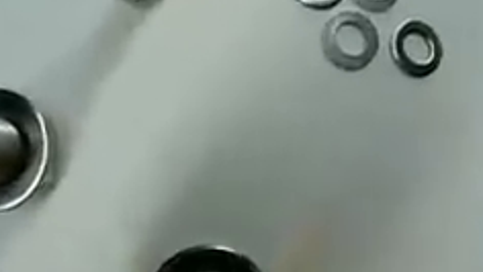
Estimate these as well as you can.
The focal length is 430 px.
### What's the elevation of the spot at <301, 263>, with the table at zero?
0.0cm

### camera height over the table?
13.1cm

